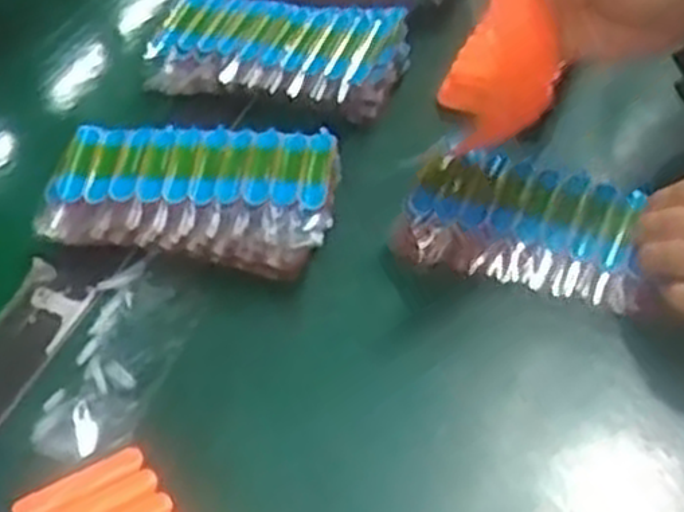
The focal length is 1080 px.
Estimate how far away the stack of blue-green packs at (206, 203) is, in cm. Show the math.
Endpoints: (48, 182), (333, 222)
Real span ≈ 16.7 cm
Span in the image = √((333 − 48)² + (222 − 182)²) = 288 px
Distance = focal length × real span / span in the image = 1080 × 16.7 / 288 = 62.6 cm
